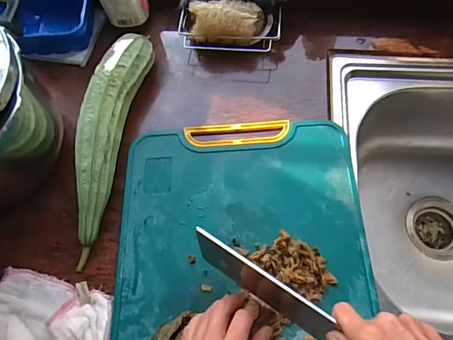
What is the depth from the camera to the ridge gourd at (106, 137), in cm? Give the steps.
Edges: (149, 41), (76, 269)
Actual size parallel to the image plane: about 31.6 cm
Apparent size = sqrt((149 - 76)^2 + (269 - 41)^2) = 239 px
Focal length: about 380 px
Depth = focal length * actual size / apparent size = 380 * 31.6 / 239 = 50.2 cm
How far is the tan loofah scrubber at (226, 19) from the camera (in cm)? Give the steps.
Edges: (193, 20), (265, 20)
Actual size parallel to the image plane: about 10.7 cm
Apparent size = 265 - 193 = 72 px
Depth = focal length * actual size / apparent size = 380 * 10.7 / 72 = 56.5 cm
